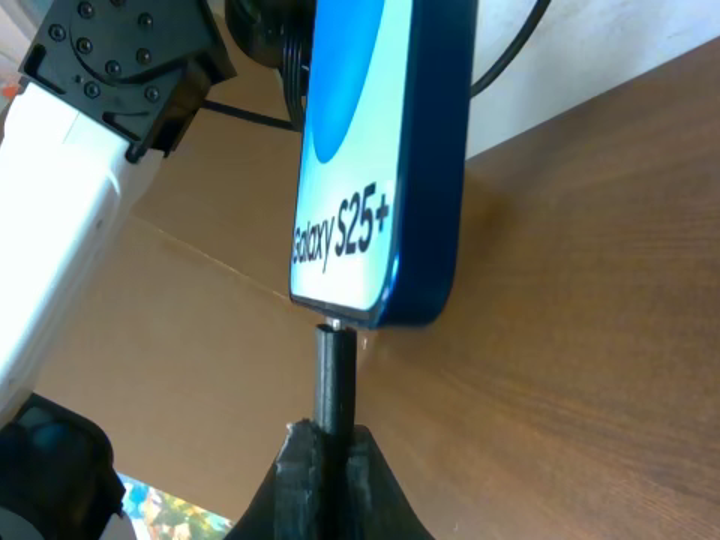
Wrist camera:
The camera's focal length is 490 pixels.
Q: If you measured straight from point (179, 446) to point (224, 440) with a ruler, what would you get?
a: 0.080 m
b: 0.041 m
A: a
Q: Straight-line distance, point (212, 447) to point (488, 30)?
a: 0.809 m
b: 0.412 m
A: a
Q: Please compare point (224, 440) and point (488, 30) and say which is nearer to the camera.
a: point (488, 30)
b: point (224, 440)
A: a
